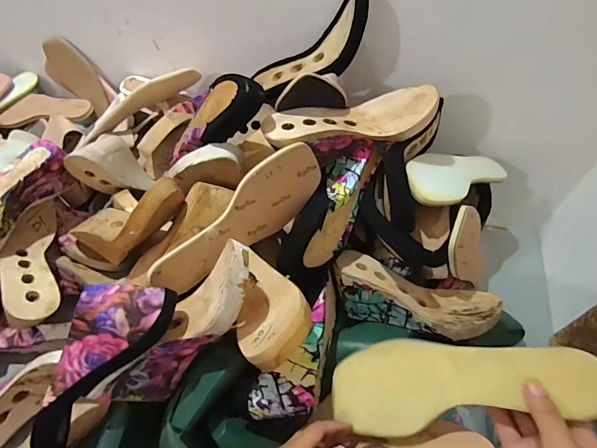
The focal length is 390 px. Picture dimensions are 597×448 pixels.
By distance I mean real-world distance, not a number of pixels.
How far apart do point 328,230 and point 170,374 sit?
0.826ft

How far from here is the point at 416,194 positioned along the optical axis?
1.645 ft

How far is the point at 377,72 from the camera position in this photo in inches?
24.73

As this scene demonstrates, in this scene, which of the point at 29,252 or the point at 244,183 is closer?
the point at 244,183

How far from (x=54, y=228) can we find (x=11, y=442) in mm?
295

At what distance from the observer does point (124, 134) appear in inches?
27.13

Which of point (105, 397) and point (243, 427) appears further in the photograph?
point (243, 427)

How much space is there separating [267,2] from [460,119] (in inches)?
13.92

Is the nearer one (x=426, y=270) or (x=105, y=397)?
(x=105, y=397)

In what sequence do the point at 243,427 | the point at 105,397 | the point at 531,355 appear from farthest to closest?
1. the point at 243,427
2. the point at 105,397
3. the point at 531,355

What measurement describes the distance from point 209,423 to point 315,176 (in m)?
0.316

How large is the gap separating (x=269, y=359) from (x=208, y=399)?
0.431 feet

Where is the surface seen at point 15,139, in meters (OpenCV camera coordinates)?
(-0.530, -0.159, 0.729)

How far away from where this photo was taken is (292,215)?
1.667 ft

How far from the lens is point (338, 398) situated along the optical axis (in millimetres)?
432

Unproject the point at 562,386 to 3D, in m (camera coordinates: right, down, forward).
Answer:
(0.201, 0.123, 0.302)

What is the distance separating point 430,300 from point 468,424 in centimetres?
15.9

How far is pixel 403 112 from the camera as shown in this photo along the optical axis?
53.1cm

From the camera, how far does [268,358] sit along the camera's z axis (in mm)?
356

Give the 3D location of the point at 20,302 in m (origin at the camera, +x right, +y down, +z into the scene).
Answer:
(-0.344, 0.098, 0.481)

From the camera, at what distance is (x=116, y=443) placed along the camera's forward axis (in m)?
0.445

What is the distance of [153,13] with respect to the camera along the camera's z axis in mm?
656

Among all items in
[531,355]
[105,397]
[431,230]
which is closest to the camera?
[531,355]
